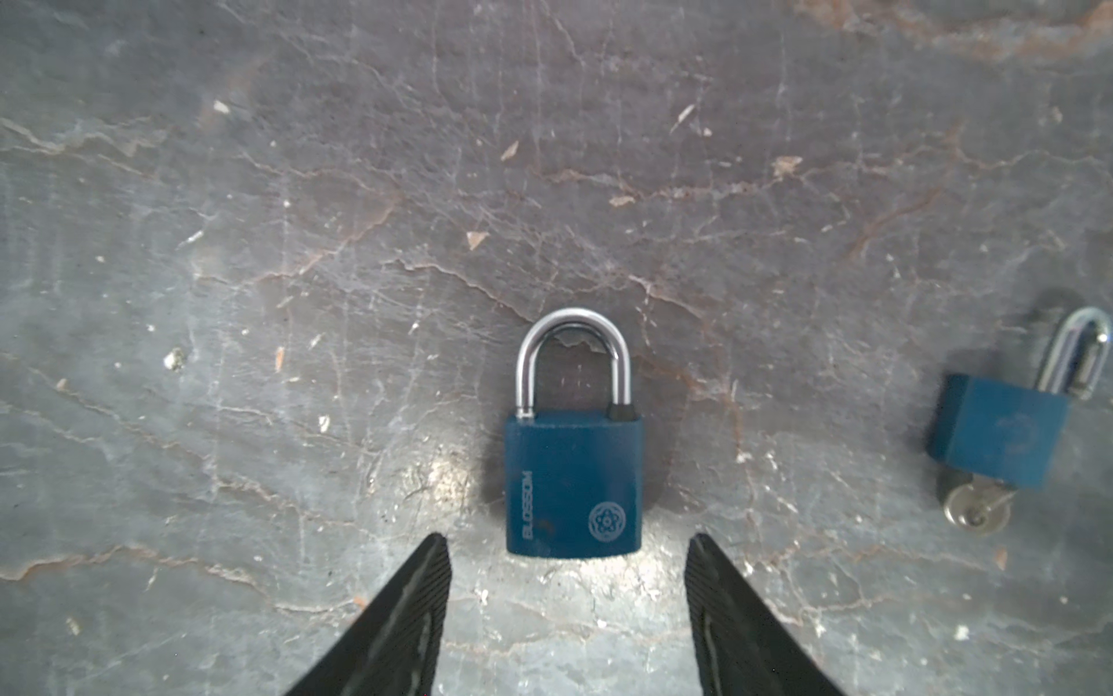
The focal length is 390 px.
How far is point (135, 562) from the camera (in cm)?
11.9
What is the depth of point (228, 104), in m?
0.107
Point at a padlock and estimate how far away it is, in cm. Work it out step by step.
Location: (574, 453)
Edges: (505, 433), (643, 433)
Size in pixels = 643 - 505 = 138 px
Physical size ≈ 3.6 cm
Distance = focal length × physical size / size in pixels = 390 × 3.6 / 138 = 10.2 cm
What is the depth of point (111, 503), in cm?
11.7
